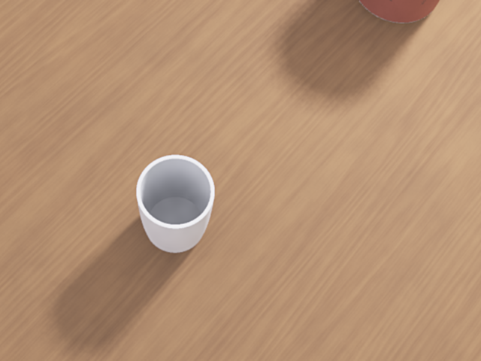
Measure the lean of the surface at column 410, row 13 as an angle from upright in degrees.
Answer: 0°.
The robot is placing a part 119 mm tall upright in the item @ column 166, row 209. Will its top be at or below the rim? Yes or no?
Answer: No.
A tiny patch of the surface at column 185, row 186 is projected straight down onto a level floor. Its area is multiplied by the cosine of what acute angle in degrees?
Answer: 87°.
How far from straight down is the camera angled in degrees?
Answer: 20°.
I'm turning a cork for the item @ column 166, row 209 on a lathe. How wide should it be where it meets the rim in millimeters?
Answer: 43 mm.
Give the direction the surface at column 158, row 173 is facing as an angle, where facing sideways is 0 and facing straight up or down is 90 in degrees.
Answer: 1°.
